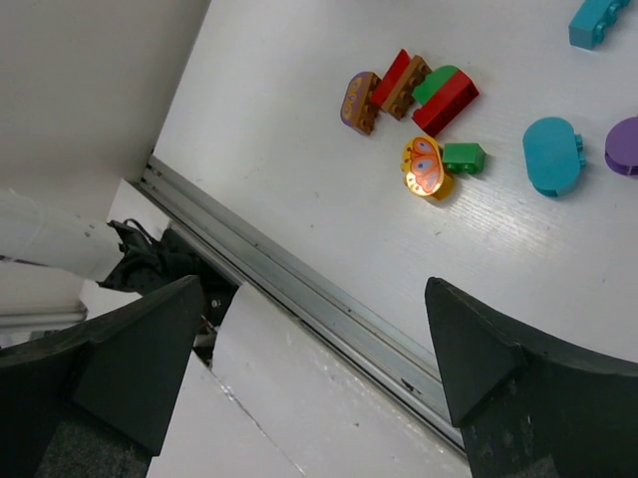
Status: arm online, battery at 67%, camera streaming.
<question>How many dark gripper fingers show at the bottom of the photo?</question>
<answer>There are two gripper fingers.</answer>
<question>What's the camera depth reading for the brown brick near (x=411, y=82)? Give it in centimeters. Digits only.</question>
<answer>40.7</answer>
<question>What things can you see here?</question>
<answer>There are colourful toy bricks, a white surface, a metal rail, a black item on the left and two dark gripper fingers.</answer>
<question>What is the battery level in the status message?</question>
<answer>67%</answer>
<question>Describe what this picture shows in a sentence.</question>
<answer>A gripper's dark fingers are above a white surface with colourful toy bricks scattered on it, beside a metal rail along the edge.</answer>
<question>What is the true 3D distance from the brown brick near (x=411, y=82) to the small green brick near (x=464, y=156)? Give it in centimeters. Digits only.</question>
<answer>10.5</answer>
